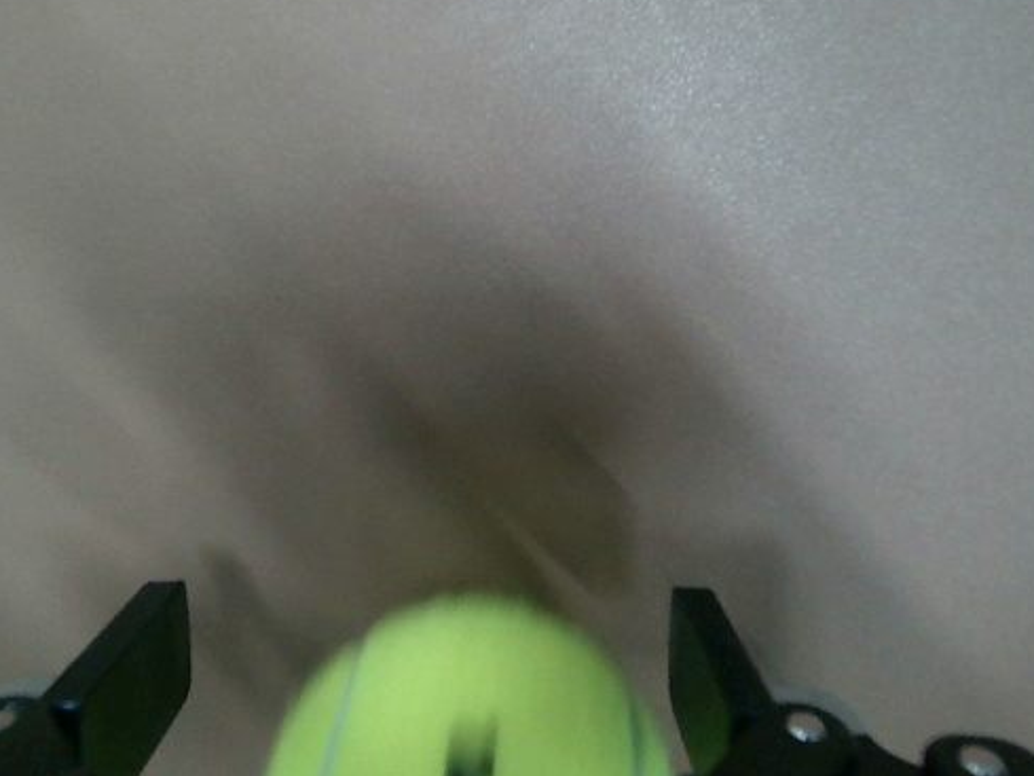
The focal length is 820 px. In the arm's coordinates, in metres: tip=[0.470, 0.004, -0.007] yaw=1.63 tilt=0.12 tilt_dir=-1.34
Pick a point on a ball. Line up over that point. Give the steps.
Ball: pixel (466, 719)
Going straight down, the gripper lands at: (437, 607)
Error right in the picture: about 0.012 m
Error up in the picture: about 0.007 m (as if seen from straight overhead; perspective puts the point's pixel below the landing spot)
Picture right, in the arm's axes = (cos(yaw), sin(yaw)) = (cos(1.63), sin(1.63)) = (-0.059, 0.998)
Picture up, in the arm's axes = (-sin(yaw), cos(yaw)) = (-0.998, -0.059)
Move = error right * picture right + error up * picture up = 0.012 * (-0.059, 0.998) + 0.007 * (-0.998, -0.059) = (-0.008, 0.012) m
Goal = tip + move = (0.470, 0.004) + (-0.008, 0.012) = (0.462, 0.016) m
Length of the move = sqrt((-0.008)^2 + 0.012^2) = 0.014 m
Lined up to begin with (within 0.02 m)? 0.014 < 0.02, so yes
